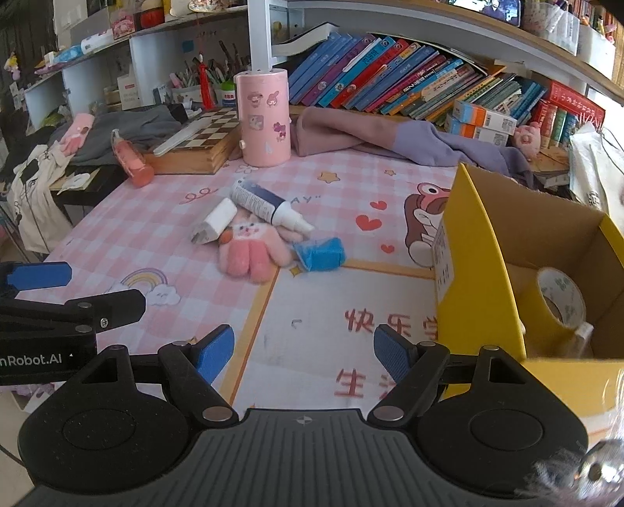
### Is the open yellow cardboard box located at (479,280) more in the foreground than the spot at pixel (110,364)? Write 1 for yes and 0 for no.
0

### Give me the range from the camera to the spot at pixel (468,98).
approximately 20.0 inches

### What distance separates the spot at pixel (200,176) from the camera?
approximately 18.3 inches

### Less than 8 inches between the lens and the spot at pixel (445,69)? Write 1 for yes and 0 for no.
0

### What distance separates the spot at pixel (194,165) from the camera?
approximately 18.1 inches

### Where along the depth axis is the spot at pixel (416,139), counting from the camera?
approximately 18.8 inches

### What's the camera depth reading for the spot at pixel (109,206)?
approximately 16.3 inches

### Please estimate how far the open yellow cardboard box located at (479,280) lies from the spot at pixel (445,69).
approximately 21.7 inches

